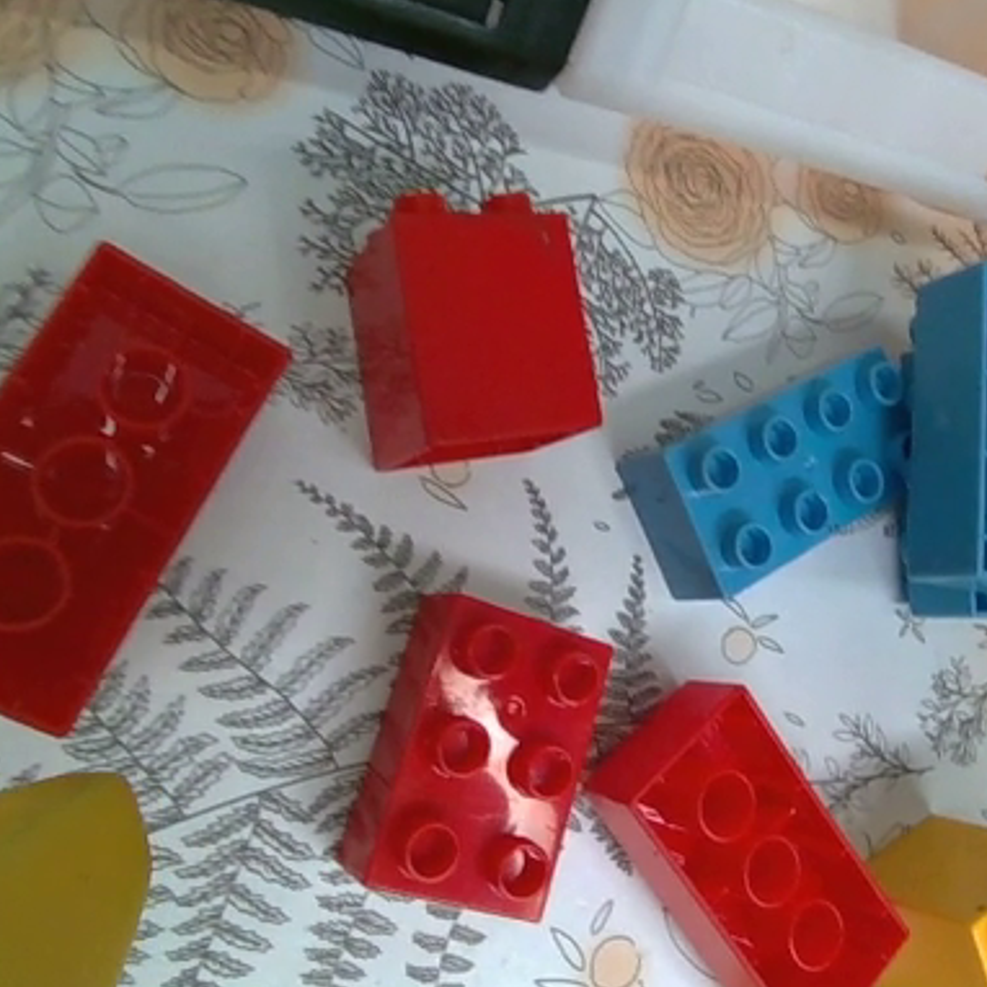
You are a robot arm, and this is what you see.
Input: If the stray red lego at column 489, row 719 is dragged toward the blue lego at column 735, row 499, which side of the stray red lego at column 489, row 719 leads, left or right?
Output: Right
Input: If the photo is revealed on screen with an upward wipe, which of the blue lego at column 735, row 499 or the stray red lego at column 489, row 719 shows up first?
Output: The stray red lego
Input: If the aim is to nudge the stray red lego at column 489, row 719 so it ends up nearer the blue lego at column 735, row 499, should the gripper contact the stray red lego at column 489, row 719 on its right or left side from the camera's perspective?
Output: Left
